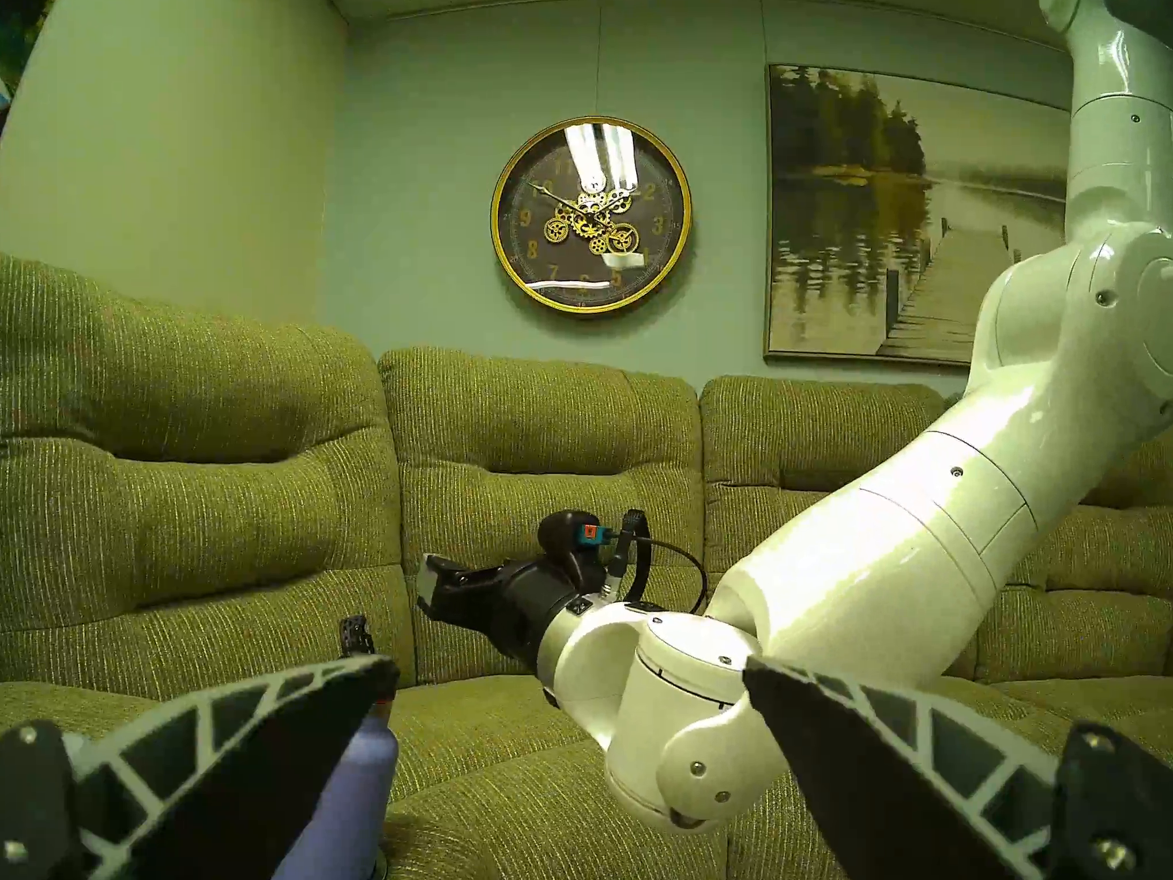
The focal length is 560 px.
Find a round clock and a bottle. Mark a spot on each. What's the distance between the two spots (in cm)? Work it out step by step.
Round clock: at (589, 214), depth ≈ 162.0 cm
Bottle: at (327, 867), depth ≈ 34.8 cm
Difference in the image plane ≈ 114.8 cm
Depth difference = 162.0 − 34.8 = 127.2 cm
Total distance = √(difference in the image plane² + depth difference²) = √(114.8² + 127.2²) = 171.3 cm
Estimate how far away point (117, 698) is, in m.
0.45
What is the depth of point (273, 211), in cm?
153.5
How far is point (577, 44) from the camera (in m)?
1.61
